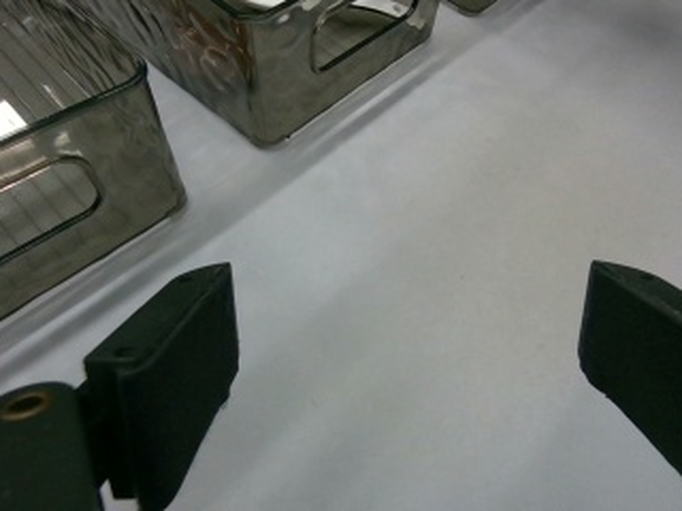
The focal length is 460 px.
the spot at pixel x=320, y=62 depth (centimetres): 22.8
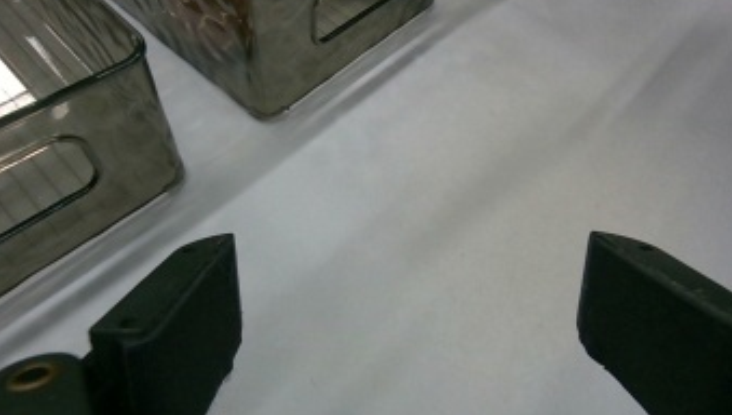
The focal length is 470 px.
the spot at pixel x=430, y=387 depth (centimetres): 19.0
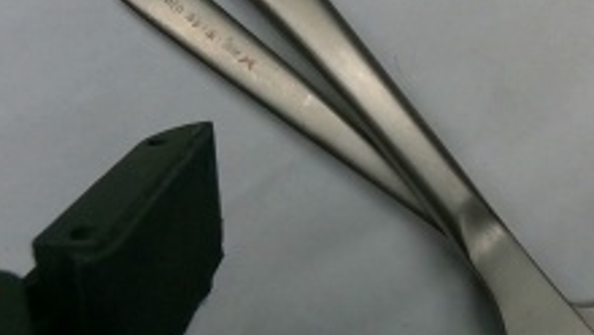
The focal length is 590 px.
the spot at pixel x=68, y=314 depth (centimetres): 7.0
